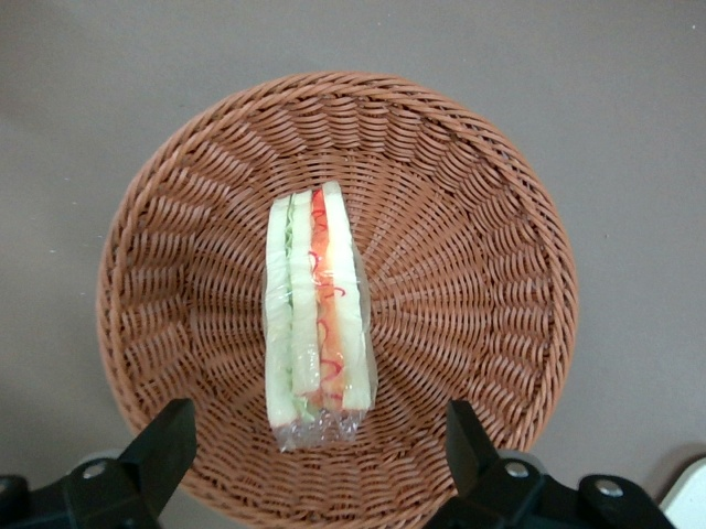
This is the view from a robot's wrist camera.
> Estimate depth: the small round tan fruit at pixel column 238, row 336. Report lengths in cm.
not found
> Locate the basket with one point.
column 485, row 198
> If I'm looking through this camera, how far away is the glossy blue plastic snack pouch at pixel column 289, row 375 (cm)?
glossy blue plastic snack pouch not found
